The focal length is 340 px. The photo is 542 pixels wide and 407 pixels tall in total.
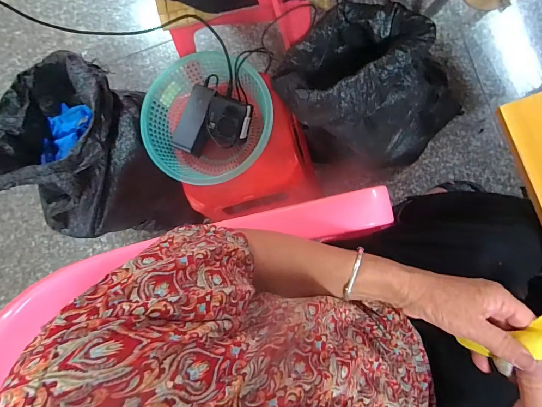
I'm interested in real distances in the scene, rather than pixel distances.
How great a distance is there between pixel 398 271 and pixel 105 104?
0.558 meters

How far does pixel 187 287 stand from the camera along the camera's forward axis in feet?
0.789

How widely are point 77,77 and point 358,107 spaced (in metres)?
0.488

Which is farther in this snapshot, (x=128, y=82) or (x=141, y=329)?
(x=128, y=82)

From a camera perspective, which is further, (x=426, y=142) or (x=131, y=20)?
(x=131, y=20)

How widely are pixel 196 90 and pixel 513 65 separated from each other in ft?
2.785

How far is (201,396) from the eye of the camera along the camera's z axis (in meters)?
0.179

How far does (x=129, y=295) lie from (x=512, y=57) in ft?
3.632

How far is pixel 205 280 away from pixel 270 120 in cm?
39.9

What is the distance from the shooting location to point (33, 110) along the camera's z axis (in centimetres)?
74.6

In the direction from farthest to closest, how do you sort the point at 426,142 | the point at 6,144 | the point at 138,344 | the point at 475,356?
the point at 426,142 > the point at 6,144 > the point at 475,356 > the point at 138,344

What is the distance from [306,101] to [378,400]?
44.6cm

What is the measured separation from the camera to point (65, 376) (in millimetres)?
148

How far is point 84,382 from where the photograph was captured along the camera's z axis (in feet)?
0.487

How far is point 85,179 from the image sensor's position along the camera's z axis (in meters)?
0.693

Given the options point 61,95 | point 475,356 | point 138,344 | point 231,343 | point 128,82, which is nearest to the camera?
point 138,344

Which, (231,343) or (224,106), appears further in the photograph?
(224,106)

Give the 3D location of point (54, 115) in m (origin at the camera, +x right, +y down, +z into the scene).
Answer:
(-0.502, -0.203, 0.796)

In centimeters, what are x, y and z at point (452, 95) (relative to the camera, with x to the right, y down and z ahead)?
(48.3, -28.6, 89.2)

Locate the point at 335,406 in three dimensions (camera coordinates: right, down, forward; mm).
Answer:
(52, 162, 271)

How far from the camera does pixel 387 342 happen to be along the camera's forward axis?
39.8 cm

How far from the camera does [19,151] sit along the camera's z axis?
720mm

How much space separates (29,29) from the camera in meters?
1.153
